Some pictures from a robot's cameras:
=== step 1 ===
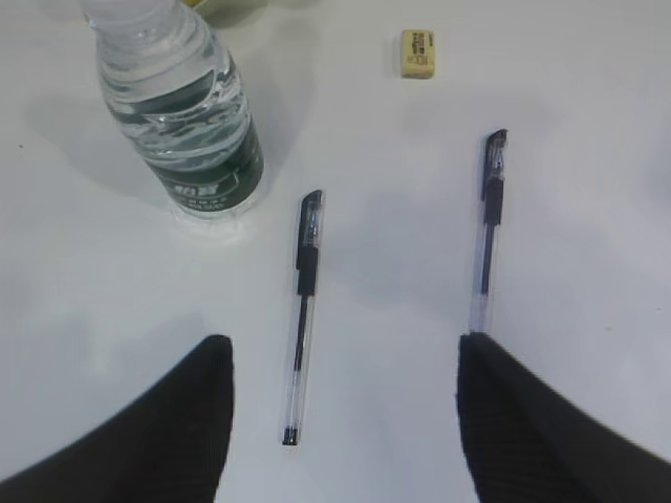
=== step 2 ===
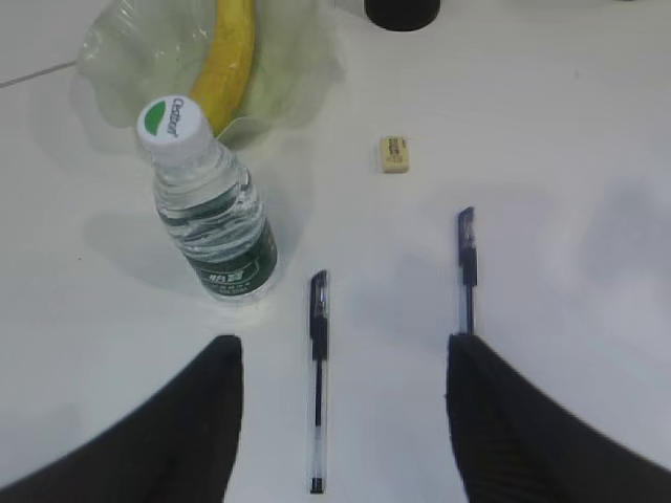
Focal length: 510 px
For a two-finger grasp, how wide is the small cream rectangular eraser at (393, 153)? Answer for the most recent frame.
About 2.4 cm
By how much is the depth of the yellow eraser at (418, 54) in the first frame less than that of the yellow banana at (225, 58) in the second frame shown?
10.8 cm
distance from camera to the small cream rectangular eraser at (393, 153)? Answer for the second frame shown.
About 44.2 cm
